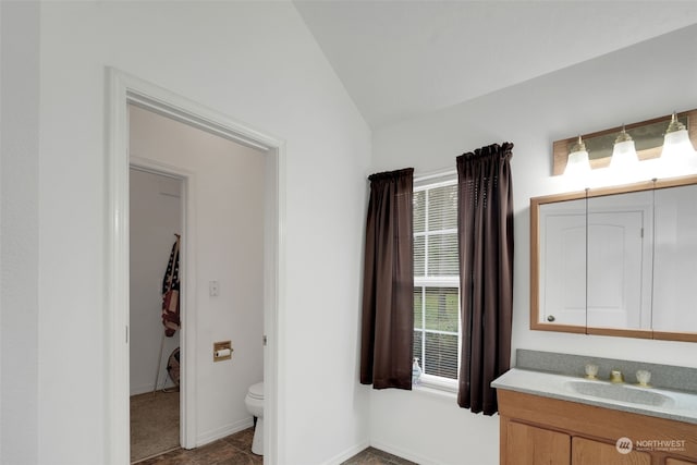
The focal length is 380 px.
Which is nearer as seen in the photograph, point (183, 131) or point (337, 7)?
point (337, 7)

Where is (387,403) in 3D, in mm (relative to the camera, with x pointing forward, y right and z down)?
(2850, 289, 1278)

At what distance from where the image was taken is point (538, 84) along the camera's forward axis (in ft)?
7.44

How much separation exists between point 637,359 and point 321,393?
1.78 m

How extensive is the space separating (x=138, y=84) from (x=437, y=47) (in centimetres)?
165

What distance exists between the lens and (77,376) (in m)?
1.39

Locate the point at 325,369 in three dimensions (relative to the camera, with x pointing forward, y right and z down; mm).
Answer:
(2537, -156, 913)

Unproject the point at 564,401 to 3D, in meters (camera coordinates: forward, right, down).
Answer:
(1.72, 0.97, 0.76)

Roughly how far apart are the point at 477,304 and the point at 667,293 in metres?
0.90

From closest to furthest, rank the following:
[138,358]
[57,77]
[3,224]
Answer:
[3,224] → [57,77] → [138,358]

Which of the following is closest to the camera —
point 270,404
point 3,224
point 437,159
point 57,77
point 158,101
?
point 3,224

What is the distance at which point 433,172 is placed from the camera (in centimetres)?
268

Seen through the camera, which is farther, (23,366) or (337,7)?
(337,7)

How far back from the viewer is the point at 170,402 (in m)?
3.87

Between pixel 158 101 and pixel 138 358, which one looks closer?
pixel 158 101

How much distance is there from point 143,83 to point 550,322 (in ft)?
7.74

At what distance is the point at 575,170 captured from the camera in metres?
2.07

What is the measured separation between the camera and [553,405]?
1755mm

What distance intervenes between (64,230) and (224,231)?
1783mm

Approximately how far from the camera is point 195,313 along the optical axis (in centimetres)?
289

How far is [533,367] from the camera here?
7.16ft

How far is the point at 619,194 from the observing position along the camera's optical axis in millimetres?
1957

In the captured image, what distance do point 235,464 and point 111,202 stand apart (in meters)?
2.03
